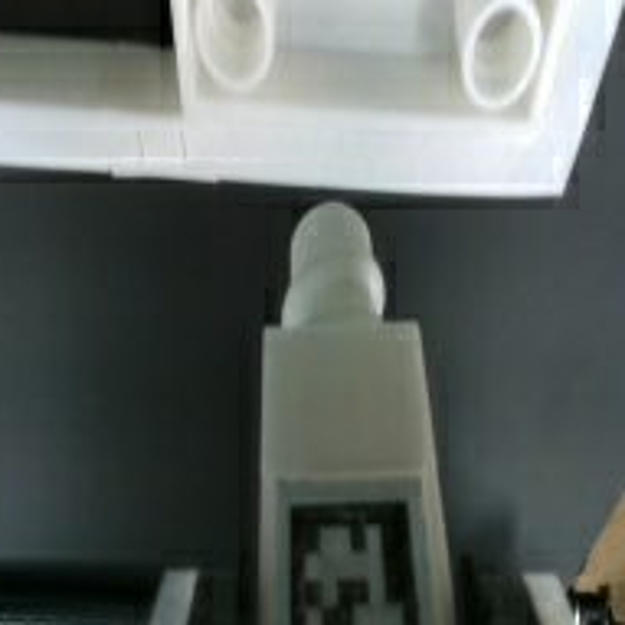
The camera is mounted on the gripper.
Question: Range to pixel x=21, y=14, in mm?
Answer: Approximately 241 mm

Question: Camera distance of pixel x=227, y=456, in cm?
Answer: Approximately 40.8 cm

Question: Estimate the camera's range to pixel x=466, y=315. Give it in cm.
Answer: Approximately 33.8 cm

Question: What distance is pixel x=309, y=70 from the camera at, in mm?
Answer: Approximately 242 mm

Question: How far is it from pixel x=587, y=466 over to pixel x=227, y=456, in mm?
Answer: Approximately 290 mm

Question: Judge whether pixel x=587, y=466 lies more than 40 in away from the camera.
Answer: No

